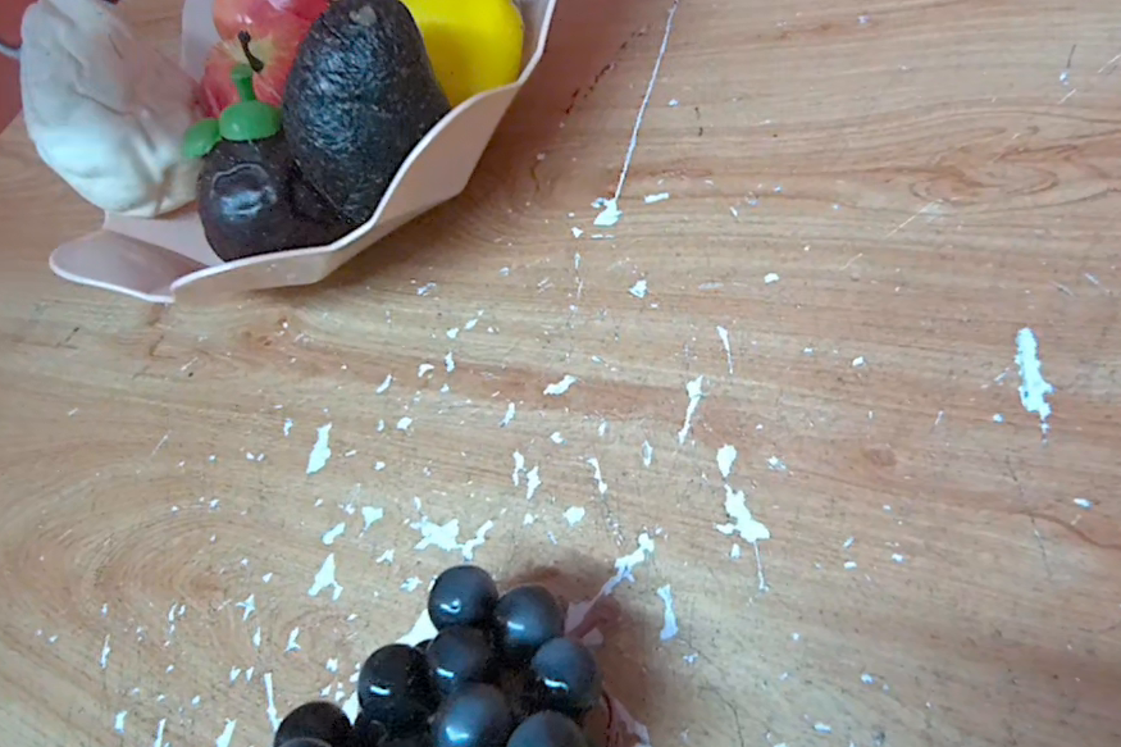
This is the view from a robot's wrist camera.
Prompt: How do the fruit bowl seen at (145, 255) and the avocado seen at (359, 100) compare, which is closer to the camera?
A. the avocado
B. the fruit bowl
Response: A

Prompt: How long is the avocado seen at (359, 100) physically?
A. 10.1 centimeters
B. 4.3 centimeters
C. 2.8 centimeters
D. 6.6 centimeters
Response: D

Prompt: How far does the fruit bowl seen at (145, 255) sit from the avocado seen at (359, 100)?
A. 15.1 centimeters
B. 45.0 centimeters
C. 26.1 centimeters
D. 77.7 centimeters
Response: A

